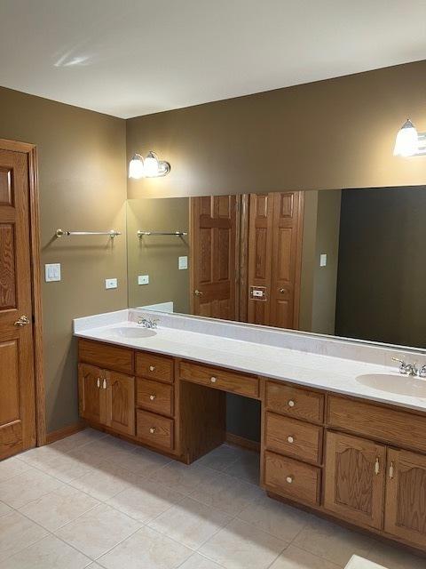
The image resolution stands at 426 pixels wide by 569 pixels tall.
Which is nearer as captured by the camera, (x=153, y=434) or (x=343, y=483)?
(x=343, y=483)

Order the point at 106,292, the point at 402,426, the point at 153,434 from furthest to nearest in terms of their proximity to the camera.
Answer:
the point at 106,292, the point at 153,434, the point at 402,426

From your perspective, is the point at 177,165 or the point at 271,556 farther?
the point at 177,165

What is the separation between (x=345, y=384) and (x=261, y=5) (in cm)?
171

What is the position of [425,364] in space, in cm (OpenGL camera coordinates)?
(113, -42, -240)

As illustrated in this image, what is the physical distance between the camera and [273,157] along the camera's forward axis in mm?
2879

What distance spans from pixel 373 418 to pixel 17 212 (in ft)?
8.06

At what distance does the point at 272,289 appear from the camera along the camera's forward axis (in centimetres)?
292

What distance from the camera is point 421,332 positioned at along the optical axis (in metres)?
2.46

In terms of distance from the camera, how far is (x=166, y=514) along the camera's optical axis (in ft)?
8.05

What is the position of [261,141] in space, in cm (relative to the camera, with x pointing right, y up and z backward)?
(31, 92, -292)

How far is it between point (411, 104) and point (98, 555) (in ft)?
8.98

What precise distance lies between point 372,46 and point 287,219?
3.39ft

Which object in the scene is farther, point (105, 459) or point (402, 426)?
point (105, 459)

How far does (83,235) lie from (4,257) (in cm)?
60

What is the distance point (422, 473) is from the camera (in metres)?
2.00

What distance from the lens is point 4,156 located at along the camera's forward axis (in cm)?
286

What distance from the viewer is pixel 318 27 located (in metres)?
1.98

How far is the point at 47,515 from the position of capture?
244 cm

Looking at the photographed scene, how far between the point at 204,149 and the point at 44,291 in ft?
4.91

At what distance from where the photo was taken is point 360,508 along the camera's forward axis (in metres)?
2.17

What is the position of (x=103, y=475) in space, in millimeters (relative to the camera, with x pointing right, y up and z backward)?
(-692, -1203, -2854)

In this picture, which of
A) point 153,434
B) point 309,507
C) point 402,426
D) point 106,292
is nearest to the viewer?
point 402,426
